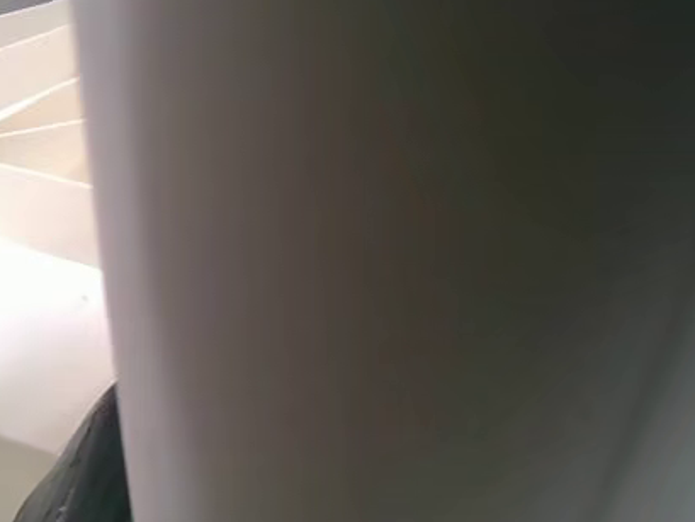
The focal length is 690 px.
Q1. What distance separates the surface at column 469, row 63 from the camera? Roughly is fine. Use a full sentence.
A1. The camera's distance to the surface at column 469, row 63 comes out to 2 inches.

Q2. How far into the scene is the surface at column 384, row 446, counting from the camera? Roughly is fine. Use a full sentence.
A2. The camera's distance to the surface at column 384, row 446 comes out to 2 inches.

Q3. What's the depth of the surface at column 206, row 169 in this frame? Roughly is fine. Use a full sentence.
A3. The range from the camera to the surface at column 206, row 169 is 2 inches.

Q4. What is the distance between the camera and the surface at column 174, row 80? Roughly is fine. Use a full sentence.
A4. The surface at column 174, row 80 lies at roughly 2 inches from the camera.

